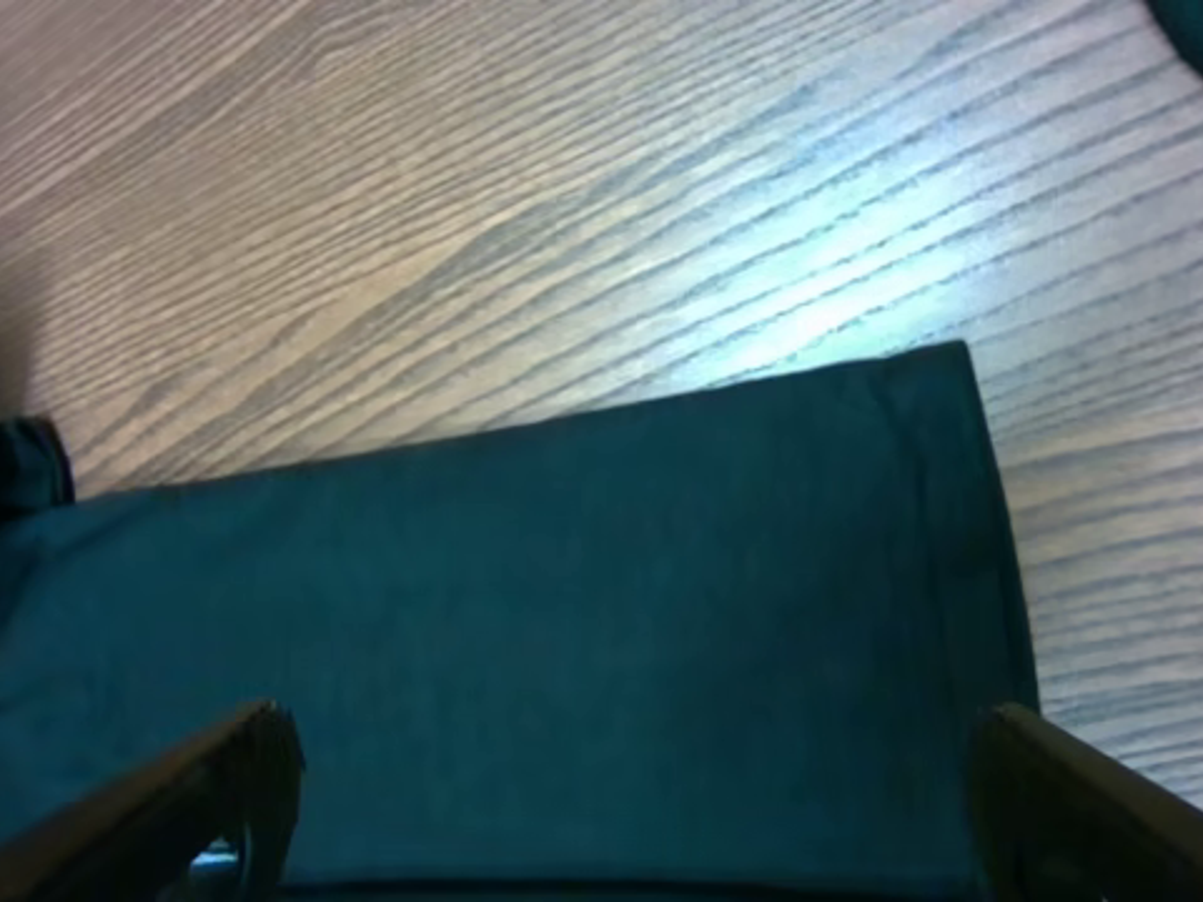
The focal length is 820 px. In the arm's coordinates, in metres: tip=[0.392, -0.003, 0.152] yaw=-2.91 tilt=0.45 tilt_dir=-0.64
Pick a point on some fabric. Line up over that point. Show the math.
Fabric: pixel (627, 630)
Spot straight below the gripper: (787, 519)
Gap right in the picture ≈ -0.052 m
Gap up in the picture ≈ -0.040 m
Picture right, in the arm's axes = (cos(yaw), sin(yaw)) = (cos(-2.91), sin(-2.91)) = (-0.973, -0.230)
Picture up, in the arm's axes = (-sin(yaw), cos(yaw)) = (0.230, -0.973)
Move = gap right × picture right + gap up × picture up = -0.052 × (-0.973, -0.230) + (-0.040) × (0.230, -0.973) = (0.041, 0.051) m
New position = tip + move = (0.392, -0.003) + (0.041, 0.051) = (0.433, 0.048) m
Length of the move = √(0.041² + 0.051²) = 0.065 m
Lined up to begin with (within 0.02 m)? 0.065 ≥ 0.02, so no
